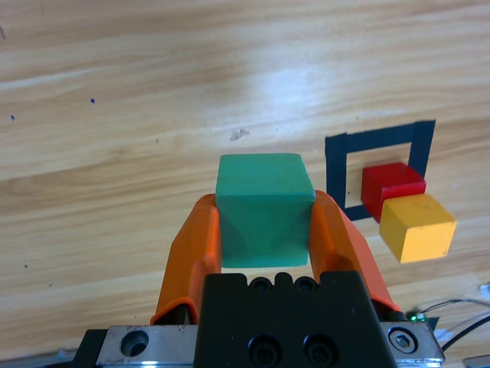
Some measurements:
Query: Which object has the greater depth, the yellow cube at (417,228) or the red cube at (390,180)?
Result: Farther: the red cube
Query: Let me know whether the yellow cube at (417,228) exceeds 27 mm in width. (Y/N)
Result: Y.
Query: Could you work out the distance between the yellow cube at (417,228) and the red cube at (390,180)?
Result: I get 5.2 cm.
